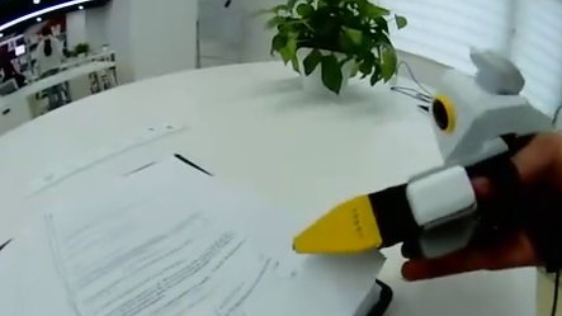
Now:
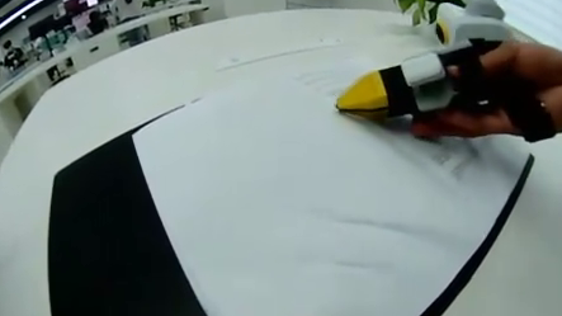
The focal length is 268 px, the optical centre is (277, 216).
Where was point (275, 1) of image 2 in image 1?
[185, 59]
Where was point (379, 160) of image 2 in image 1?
out of view
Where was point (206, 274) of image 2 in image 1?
out of view
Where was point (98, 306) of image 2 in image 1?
out of view
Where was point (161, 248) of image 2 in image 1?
out of view
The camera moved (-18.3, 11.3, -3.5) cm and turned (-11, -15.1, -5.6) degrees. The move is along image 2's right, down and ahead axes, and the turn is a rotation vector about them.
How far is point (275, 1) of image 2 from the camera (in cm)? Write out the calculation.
Match in image 1: (185, 59)
Lens distortion: too large to triangulate
Depth ≈ 222.9 cm
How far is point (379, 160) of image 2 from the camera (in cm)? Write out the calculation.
Match in image 1: out of view, so can't triangulate
Depth ≈ 19.5 cm
